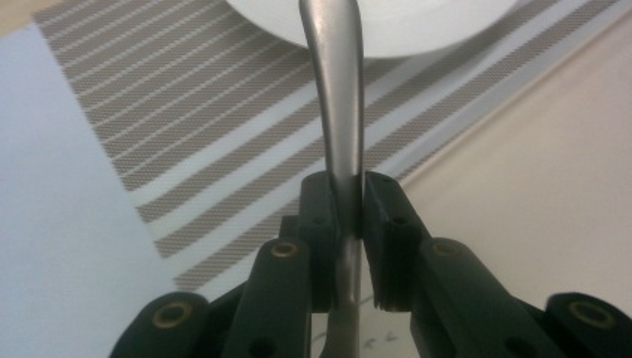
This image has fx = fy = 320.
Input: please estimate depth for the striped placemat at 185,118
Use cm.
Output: About 19.5 centimetres.
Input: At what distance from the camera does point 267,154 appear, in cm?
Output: About 18.8 centimetres.
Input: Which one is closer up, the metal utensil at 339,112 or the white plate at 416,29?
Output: The metal utensil.
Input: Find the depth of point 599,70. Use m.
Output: About 0.199 metres.
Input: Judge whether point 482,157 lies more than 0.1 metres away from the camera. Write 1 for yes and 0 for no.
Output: 1
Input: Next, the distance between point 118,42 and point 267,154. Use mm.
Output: About 129 millimetres.
